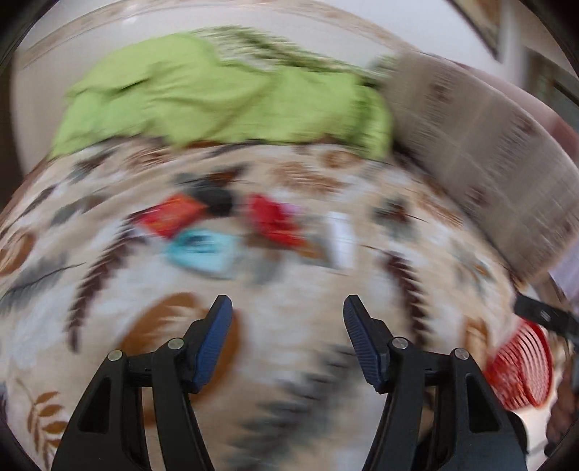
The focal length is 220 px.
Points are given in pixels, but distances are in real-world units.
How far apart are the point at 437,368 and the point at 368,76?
88.9 cm

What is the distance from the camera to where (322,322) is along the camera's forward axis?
212 millimetres

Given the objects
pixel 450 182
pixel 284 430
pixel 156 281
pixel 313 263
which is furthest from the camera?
pixel 450 182

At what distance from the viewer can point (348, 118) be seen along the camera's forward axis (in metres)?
0.621

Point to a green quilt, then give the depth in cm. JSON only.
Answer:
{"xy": [216, 94], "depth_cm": 43.1}

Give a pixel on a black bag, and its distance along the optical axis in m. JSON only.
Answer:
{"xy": [215, 199], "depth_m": 0.286}

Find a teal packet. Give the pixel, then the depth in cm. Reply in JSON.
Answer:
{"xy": [203, 250], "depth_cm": 22.8}

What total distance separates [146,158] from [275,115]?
349mm

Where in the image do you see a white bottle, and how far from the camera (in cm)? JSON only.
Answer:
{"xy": [338, 235], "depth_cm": 28.7}

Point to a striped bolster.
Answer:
(489, 152)

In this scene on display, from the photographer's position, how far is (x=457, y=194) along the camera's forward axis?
1.629 feet

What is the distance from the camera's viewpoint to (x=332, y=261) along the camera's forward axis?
0.280 m

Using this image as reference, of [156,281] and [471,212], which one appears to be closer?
[156,281]

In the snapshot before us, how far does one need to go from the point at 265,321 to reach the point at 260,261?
0.260 feet

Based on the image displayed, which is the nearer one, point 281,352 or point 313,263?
point 281,352

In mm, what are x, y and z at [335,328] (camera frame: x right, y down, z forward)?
(47, 86, 209)

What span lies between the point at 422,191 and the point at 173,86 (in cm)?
68.8

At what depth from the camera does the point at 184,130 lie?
42.3cm

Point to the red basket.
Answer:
[520,366]

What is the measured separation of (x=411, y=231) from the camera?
1.195 feet

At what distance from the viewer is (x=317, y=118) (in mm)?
555

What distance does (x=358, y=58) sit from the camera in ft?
2.458

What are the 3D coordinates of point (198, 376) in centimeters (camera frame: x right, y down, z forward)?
(-3.2, 4.7, 6.3)
